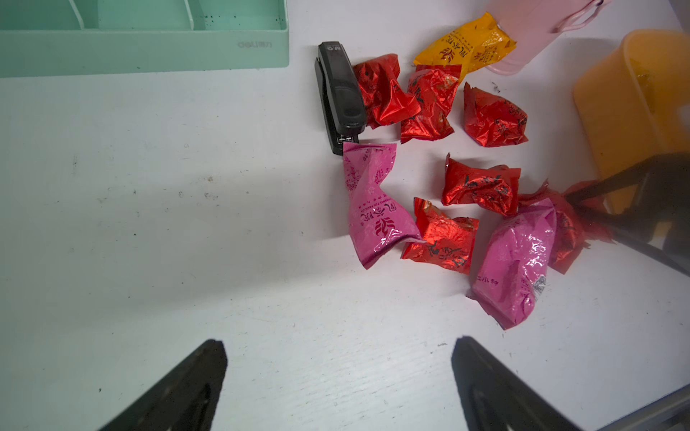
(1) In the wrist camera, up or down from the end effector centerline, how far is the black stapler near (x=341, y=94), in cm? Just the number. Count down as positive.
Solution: -8
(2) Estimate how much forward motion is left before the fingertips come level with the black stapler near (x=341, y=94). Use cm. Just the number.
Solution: 18
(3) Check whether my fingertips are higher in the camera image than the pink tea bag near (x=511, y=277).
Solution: no
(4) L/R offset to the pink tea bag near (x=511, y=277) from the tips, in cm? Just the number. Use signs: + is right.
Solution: 15
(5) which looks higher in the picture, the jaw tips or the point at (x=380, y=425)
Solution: the jaw tips
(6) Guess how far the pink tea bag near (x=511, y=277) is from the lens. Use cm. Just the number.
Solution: 21
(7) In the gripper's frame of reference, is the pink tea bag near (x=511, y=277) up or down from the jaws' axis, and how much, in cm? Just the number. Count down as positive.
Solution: 5
